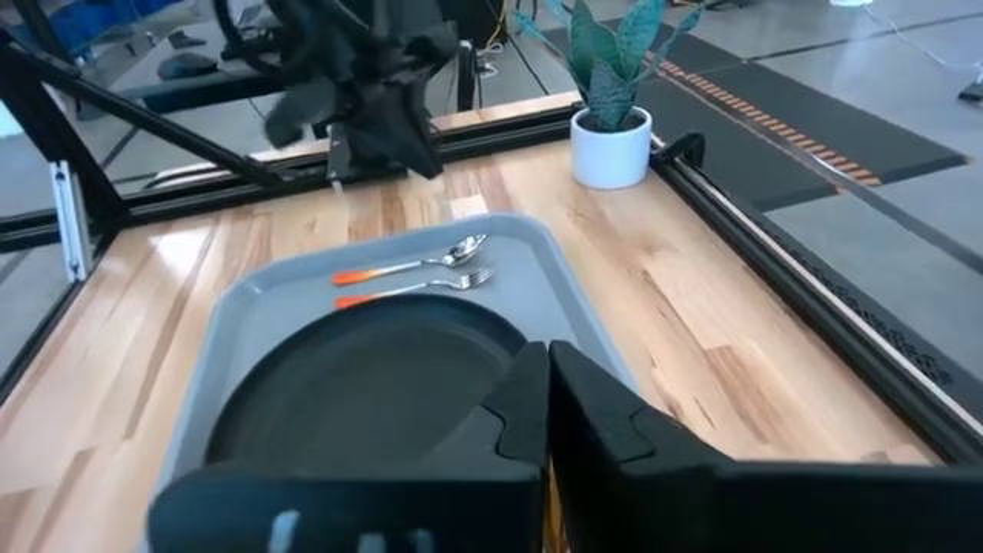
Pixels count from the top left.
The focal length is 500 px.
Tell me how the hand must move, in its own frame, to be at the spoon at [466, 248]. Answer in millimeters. Move the gripper 48mm left, 102mm down and 435mm forward.
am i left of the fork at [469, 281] no
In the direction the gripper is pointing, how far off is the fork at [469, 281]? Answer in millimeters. 388mm forward.
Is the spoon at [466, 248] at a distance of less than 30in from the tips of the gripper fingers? yes
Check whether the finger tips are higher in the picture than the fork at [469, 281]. No.
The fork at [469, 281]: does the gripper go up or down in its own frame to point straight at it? In gripper coordinates, the vertical direction toward the fork at [469, 281] is down.
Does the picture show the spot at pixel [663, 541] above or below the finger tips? The spot at pixel [663, 541] appears below the finger tips in the picture.
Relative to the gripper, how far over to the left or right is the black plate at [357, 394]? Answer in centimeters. Maybe 12.7cm left.
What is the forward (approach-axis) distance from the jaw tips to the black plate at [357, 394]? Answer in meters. Looks like 0.253m.
